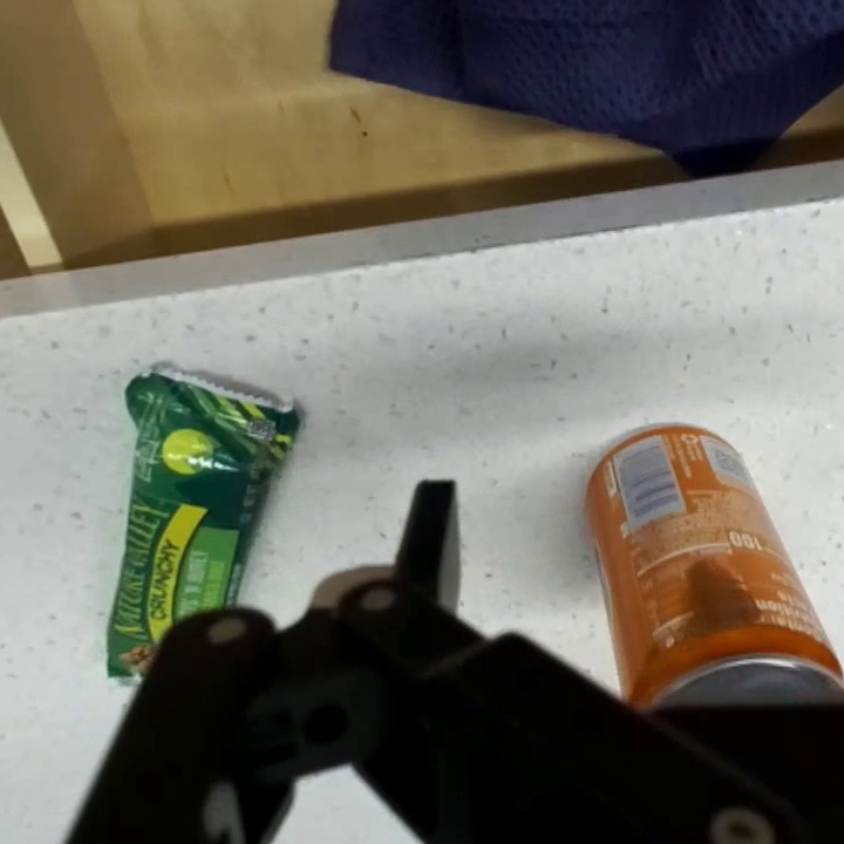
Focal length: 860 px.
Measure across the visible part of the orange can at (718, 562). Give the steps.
Physical size: about 5.3 cm
Opposite edges: (604, 585), (784, 550)
Apparent size = sqrt((784 - 604)^2 + (585 - 550)^2) = 183 px
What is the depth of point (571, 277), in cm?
26.5
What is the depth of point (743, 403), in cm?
29.0
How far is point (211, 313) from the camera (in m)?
0.26
